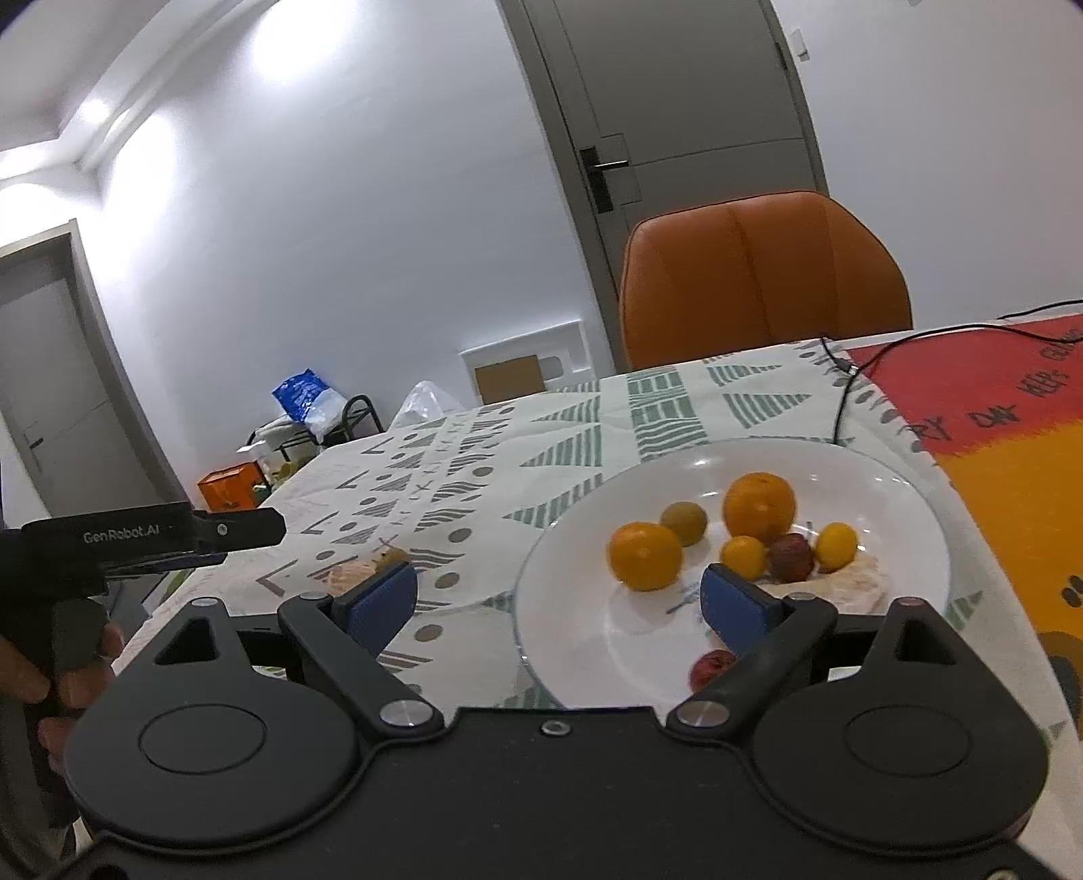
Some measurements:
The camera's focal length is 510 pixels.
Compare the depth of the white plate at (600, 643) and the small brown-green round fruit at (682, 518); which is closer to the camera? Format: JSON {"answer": "white plate"}
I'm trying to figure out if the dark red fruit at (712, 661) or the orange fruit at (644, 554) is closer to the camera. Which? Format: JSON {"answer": "dark red fruit"}
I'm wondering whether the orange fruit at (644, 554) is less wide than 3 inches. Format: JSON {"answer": true}
